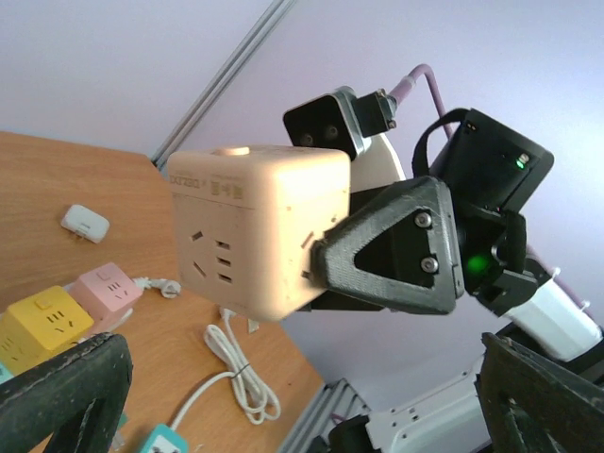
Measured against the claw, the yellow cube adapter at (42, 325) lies left.
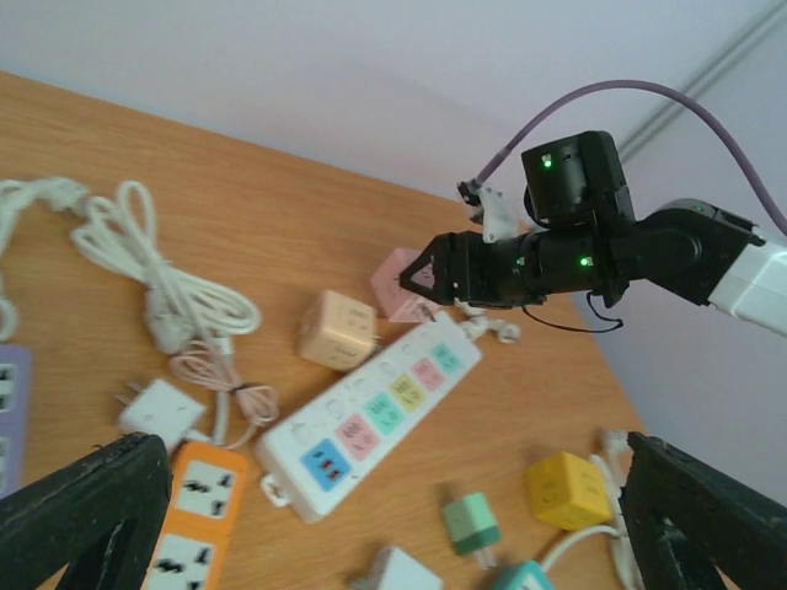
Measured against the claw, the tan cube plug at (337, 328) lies left.
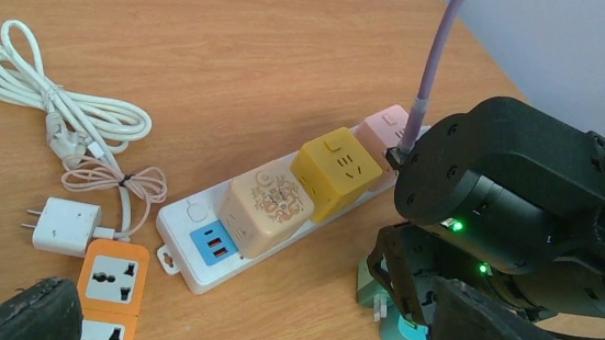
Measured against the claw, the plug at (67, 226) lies left.
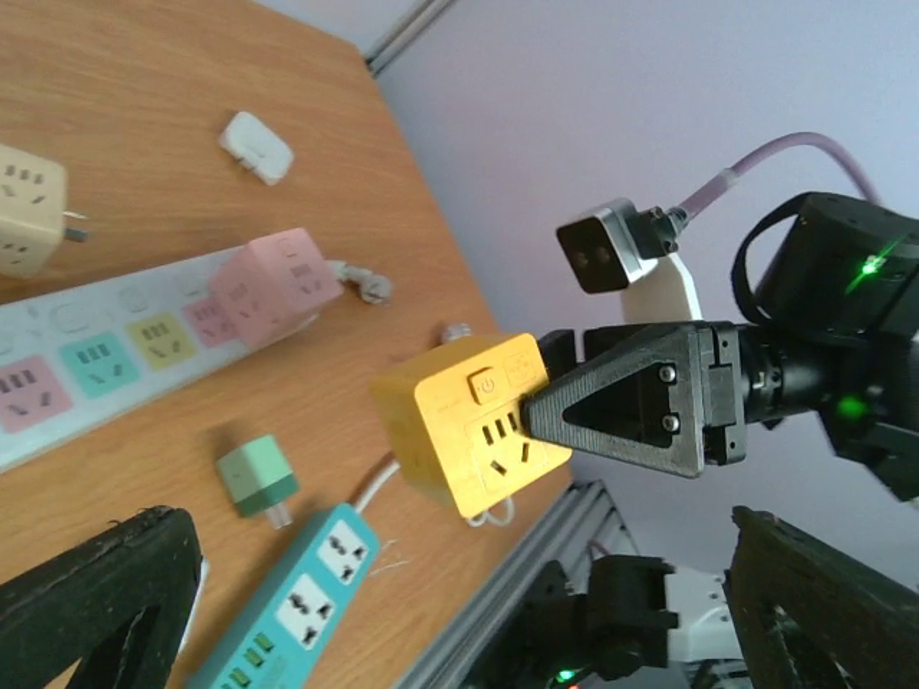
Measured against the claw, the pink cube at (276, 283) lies left.
